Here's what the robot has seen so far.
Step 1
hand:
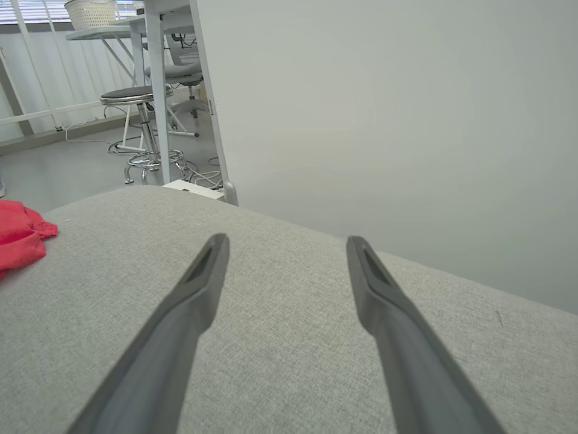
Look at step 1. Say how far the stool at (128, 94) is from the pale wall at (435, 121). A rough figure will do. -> They're about 131 centimeters apart.
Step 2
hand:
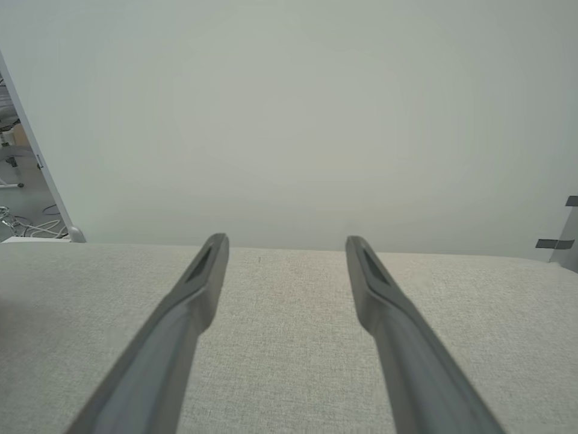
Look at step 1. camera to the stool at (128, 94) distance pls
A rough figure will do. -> Somewhere near 126 centimeters.
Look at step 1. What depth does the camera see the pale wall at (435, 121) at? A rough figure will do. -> About 42 centimeters from the camera.
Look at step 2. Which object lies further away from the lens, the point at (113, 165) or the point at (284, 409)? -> the point at (113, 165)
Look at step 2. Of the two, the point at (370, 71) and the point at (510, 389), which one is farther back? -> The point at (370, 71) is the more distant one.
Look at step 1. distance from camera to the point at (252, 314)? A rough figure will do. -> Roughly 24 centimeters from the viewpoint.
